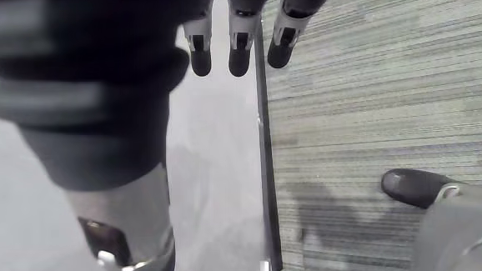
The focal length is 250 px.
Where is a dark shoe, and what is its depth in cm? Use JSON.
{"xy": [414, 188], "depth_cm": 47.2}
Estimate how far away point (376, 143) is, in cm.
53.0
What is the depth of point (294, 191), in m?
0.60
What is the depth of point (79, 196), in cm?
6.4
